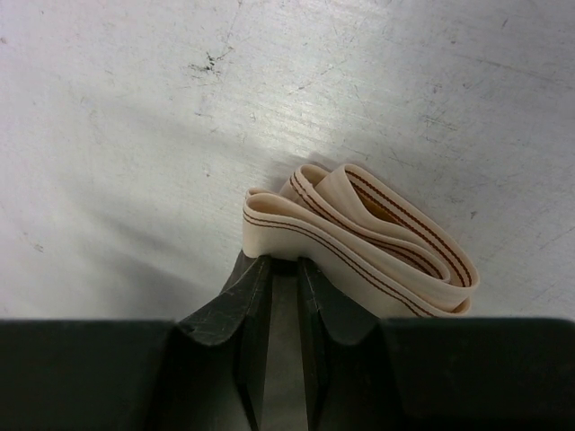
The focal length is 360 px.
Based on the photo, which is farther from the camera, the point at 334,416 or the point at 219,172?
the point at 219,172

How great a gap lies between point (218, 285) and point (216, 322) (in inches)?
4.39

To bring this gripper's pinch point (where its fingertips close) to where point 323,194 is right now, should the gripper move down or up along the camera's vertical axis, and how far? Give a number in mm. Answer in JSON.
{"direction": "up", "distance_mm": 26}

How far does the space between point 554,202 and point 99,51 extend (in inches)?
7.02

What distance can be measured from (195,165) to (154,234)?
0.054 metres

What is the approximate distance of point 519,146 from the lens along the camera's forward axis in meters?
0.108

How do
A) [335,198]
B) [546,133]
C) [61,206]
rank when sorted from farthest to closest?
[61,206]
[335,198]
[546,133]

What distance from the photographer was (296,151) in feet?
0.442

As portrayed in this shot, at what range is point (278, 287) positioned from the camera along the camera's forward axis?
15.0 centimetres

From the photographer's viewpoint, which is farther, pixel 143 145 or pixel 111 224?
pixel 111 224

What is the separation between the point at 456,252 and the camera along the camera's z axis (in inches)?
5.02

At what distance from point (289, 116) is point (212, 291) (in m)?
0.107

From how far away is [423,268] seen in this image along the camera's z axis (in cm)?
13.1

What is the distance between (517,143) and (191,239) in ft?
0.465

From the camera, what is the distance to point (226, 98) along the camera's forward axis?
0.442ft

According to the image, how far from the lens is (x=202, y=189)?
0.524ft

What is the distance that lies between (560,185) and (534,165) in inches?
0.40

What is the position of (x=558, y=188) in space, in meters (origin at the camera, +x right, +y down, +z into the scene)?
(0.085, -0.008, 0.109)

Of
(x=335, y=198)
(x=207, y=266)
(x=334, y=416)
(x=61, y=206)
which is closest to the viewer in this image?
(x=334, y=416)

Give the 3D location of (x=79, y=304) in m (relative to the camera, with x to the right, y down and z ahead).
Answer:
(-0.147, 0.065, 0.250)

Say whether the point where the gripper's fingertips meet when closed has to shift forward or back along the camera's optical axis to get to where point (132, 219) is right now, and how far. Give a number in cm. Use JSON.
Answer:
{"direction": "forward", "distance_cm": 3.8}

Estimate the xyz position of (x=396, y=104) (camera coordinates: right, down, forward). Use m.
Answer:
(0.036, -0.036, 0.115)

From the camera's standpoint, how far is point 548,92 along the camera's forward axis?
99 millimetres

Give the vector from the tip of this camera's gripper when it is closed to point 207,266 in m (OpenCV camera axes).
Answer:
(-0.037, 0.008, 0.033)

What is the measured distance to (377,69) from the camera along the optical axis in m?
0.112

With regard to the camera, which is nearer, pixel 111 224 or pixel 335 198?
pixel 335 198

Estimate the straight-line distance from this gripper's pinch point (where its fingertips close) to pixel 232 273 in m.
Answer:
0.038
